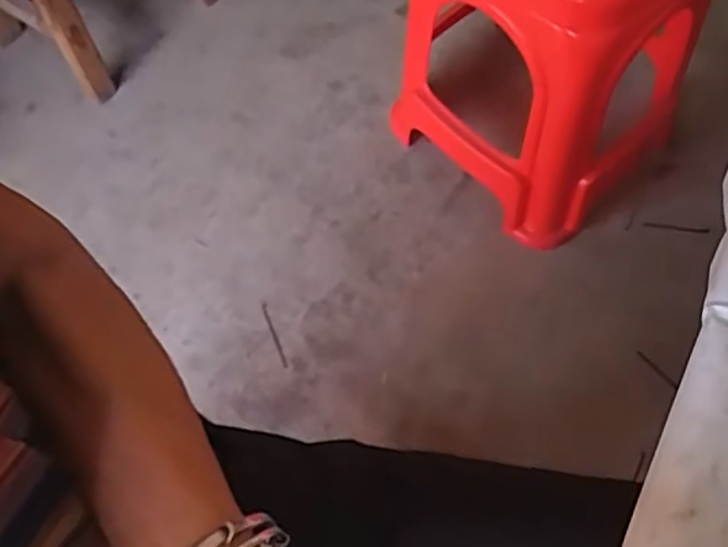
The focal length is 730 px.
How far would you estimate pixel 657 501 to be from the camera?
441 mm

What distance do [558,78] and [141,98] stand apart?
0.81 meters

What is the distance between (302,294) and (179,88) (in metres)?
0.49

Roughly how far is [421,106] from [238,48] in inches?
17.24

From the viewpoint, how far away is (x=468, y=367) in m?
1.11

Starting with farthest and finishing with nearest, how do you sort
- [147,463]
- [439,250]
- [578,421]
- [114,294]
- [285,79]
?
[285,79], [439,250], [578,421], [114,294], [147,463]

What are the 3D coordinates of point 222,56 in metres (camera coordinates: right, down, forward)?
(-0.256, -0.409, 1.391)

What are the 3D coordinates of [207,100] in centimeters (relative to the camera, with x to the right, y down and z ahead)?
(-27.2, -31.5, 135.1)

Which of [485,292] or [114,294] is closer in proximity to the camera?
[114,294]

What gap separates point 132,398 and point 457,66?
47.10 inches

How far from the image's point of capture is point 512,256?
3.719ft

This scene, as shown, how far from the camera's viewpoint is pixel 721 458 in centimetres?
44.5

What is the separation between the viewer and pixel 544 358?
1.09 meters

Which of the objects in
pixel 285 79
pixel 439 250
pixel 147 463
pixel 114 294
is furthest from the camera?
pixel 285 79

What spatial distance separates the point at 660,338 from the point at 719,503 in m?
0.65

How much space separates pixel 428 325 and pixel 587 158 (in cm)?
35.1

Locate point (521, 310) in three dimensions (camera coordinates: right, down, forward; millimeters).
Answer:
(246, 55, 1113)

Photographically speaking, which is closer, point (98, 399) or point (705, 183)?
point (98, 399)

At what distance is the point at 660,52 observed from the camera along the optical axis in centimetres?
102.4

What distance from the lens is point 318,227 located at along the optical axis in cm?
122.1

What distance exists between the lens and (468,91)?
144.0 cm

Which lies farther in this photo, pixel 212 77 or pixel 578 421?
pixel 212 77

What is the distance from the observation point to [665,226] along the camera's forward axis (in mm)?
1132
